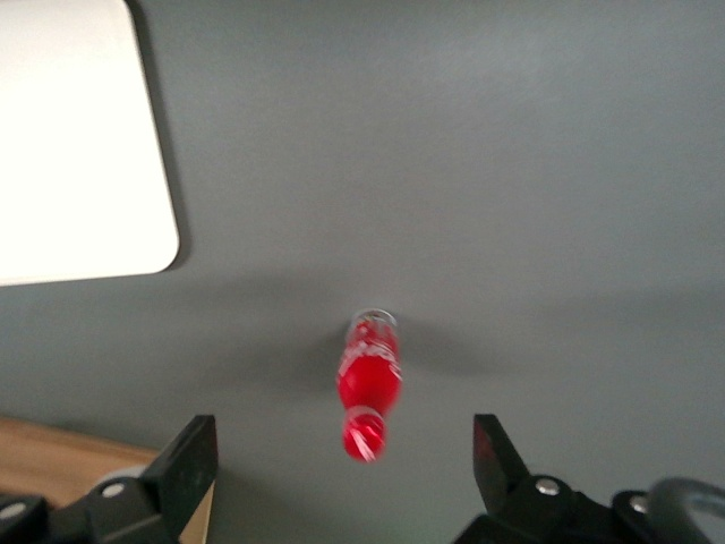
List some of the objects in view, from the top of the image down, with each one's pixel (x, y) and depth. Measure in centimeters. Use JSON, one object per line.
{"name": "white rectangular board", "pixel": [84, 188], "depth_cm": 41.1}
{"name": "red soda bottle", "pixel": [368, 374], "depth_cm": 31.8}

